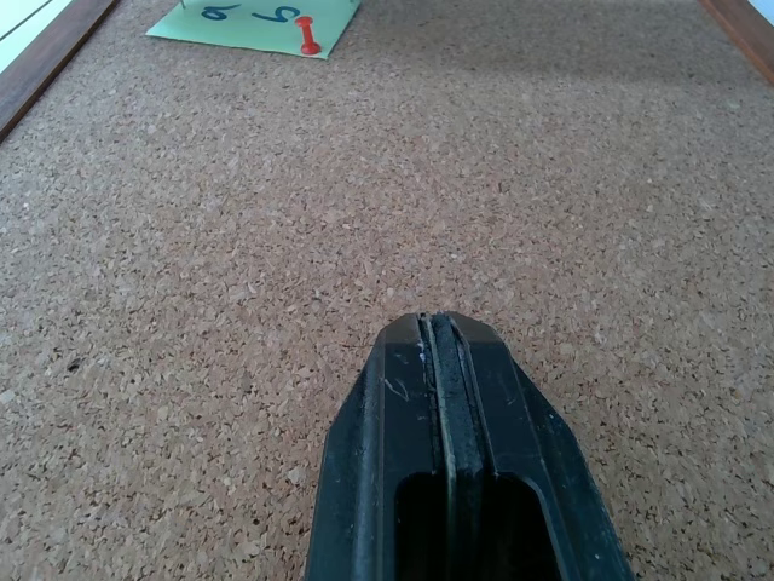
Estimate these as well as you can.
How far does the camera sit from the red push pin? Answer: 0.183m
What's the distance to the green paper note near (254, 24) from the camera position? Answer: 0.197m
